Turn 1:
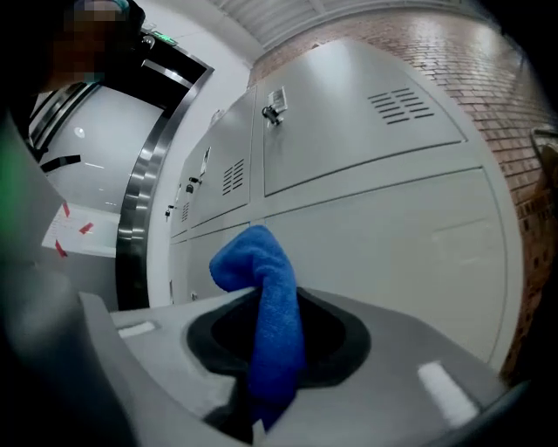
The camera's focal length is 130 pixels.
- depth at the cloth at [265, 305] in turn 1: 3.3 in
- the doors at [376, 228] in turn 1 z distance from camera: 4.1 in
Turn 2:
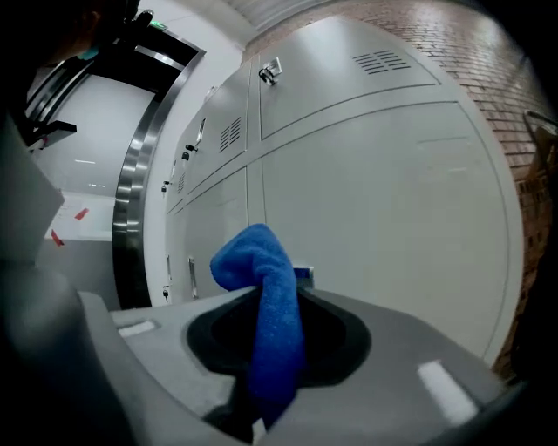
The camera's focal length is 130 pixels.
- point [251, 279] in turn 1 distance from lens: 4.4 in
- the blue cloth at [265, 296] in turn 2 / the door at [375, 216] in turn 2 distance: 4.4 in
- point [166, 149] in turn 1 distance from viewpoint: 21.9 in
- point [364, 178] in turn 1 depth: 4.5 in
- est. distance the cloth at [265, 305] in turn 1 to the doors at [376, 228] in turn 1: 4.4 in
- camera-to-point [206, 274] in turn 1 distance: 10.1 in
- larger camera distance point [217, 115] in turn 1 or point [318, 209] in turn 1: point [217, 115] in turn 1
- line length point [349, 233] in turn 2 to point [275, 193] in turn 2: 3.8 in
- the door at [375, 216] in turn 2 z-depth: 4.0 in
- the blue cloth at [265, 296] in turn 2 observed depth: 3.4 in
